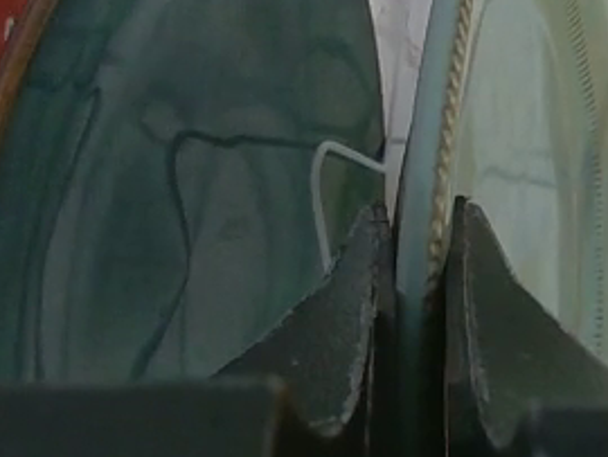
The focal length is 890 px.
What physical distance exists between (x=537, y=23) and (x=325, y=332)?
13.9 cm

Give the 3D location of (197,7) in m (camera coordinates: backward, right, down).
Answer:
(-0.188, -0.023, -0.047)

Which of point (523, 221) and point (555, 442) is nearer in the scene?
point (555, 442)

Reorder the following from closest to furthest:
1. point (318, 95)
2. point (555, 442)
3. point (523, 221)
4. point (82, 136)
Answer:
point (555, 442) < point (82, 136) < point (523, 221) < point (318, 95)

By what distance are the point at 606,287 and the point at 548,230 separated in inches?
1.74

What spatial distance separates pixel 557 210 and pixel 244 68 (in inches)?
3.64

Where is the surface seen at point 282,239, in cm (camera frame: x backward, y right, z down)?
(-23.9, -0.5, 0.3)

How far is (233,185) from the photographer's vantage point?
0.215 m

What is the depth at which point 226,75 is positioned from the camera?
0.205 metres

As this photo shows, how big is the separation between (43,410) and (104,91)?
0.134m

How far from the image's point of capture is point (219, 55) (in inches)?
7.89

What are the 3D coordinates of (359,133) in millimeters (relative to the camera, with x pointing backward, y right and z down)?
(-280, 18, -30)

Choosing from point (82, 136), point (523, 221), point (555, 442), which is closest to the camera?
point (555, 442)

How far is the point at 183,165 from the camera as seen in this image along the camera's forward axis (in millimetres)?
195

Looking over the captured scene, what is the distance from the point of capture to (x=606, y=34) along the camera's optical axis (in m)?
0.237

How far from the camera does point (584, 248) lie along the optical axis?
25.1 centimetres

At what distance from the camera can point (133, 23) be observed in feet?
0.549

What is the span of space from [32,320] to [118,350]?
0.030 m

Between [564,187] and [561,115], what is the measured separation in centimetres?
2.1

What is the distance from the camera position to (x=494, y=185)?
19.6 cm

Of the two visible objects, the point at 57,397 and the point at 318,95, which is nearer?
the point at 57,397

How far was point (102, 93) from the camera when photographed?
16.3 centimetres
